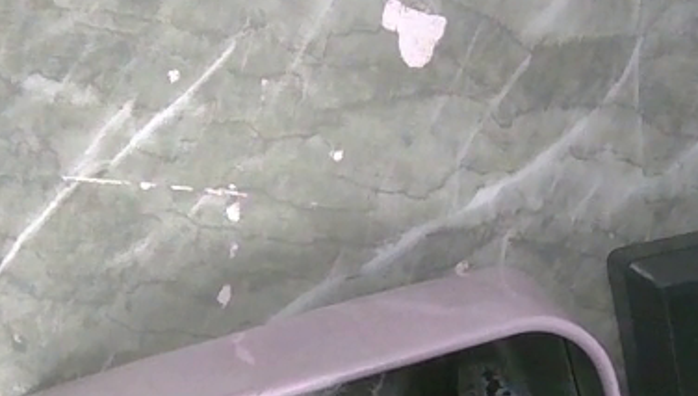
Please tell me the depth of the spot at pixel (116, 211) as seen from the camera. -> That's 16.0cm.
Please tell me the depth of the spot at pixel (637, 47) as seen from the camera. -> That's 15.0cm.
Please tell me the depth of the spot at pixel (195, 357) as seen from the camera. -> That's 15.0cm.
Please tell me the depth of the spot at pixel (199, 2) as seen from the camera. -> That's 15.7cm.
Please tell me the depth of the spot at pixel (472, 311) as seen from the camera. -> That's 13.2cm.
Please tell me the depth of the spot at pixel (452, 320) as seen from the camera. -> That's 13.0cm.
